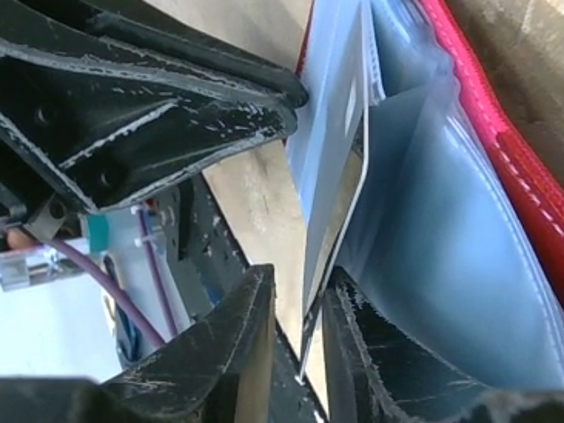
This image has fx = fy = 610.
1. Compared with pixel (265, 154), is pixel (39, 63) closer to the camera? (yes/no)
yes
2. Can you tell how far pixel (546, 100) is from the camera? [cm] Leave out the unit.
11.6
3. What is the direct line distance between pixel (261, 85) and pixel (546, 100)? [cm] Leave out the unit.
9.3
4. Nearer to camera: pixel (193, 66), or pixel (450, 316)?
pixel (450, 316)
